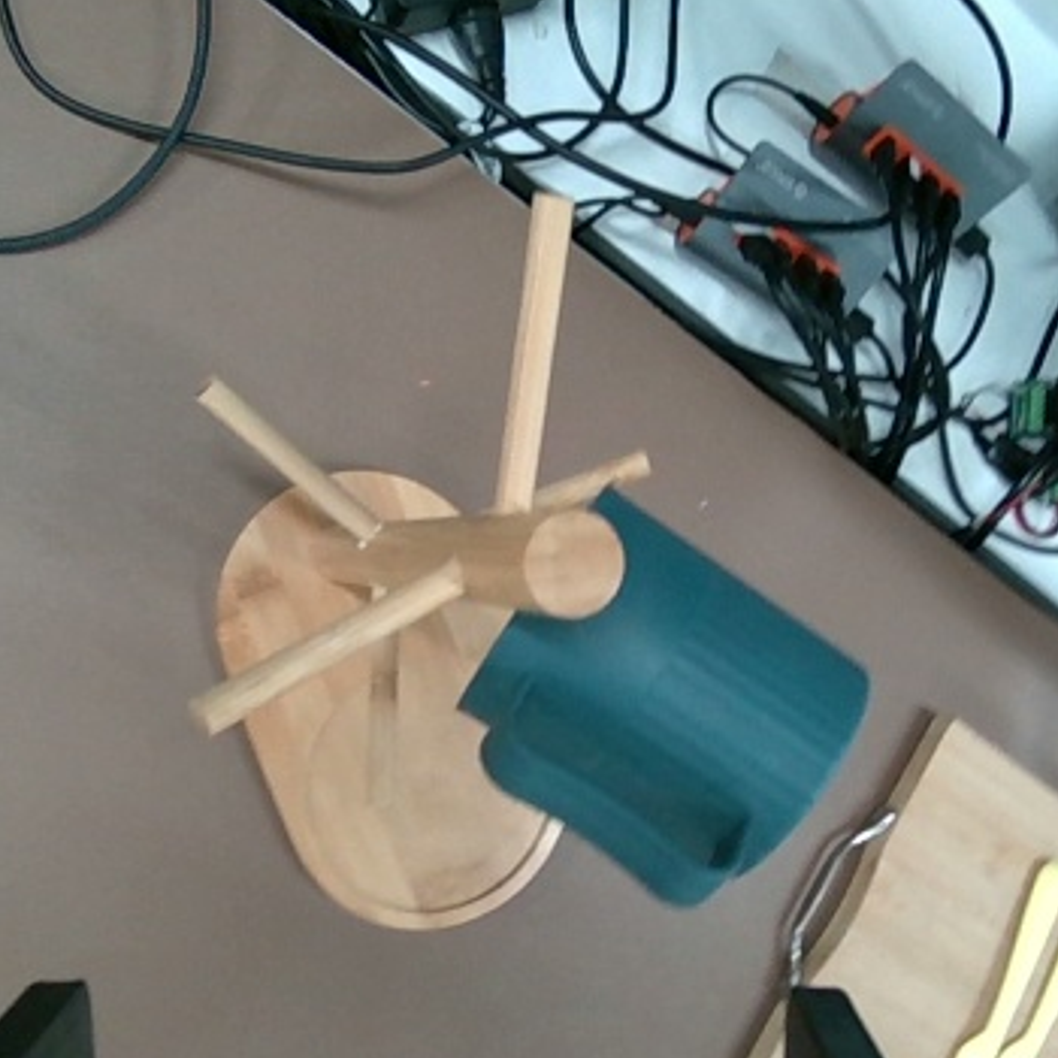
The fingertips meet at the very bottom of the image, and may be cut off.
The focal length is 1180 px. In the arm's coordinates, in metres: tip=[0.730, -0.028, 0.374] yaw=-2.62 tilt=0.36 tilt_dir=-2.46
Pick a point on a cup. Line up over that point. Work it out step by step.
Cup: at (669, 730)
Where the gripper would land: (196, 733)
Error right in the image ≈ 0.103 m
Error up in the image ≈ 0.025 m
Image right, in the arm's axes = (cos(yaw), sin(yaw)) = (cos(-2.62), sin(-2.62)) = (-0.867, -0.498)
Image up, in the arm's axes = (-sin(yaw), cos(yaw)) = (0.498, -0.867)
Move = error right × image right + error up × image up = 0.103 × (-0.867, -0.498) + 0.025 × (0.498, -0.867) = (-0.077, -0.073) m
Target = tip + move = (0.730, -0.028) + (-0.077, -0.073) = (0.653, -0.101) m
Length of the move = √((-0.077)² + (-0.073)²) = 0.106 m
Lined up before moving (within 0.02 m)? 0.106 ≥ 0.02, so no
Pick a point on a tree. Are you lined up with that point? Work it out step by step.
Tree: at (442, 563)
Where the gripper would land: (196, 733)
Error right in the image ≈ 0.048 m
Error up in the image ≈ 0.071 m
Image right, in the arm's axes = (cos(yaw), sin(yaw)) = (cos(-2.62), sin(-2.62)) = (-0.867, -0.498)
Image up, in the arm's axes = (-sin(yaw), cos(yaw)) = (0.498, -0.867)
Move = error right × image right + error up × image up = 0.048 × (-0.867, -0.498) + 0.071 × (0.498, -0.867) = (-0.006, -0.085) m
Target = tip + move = (0.730, -0.028) + (-0.006, -0.085) = (0.724, -0.113) m
Length of the move = √((-0.006)² + (-0.085)²) = 0.085 m
Lined up (within 0.02 m)? 0.085 ≥ 0.02, so no
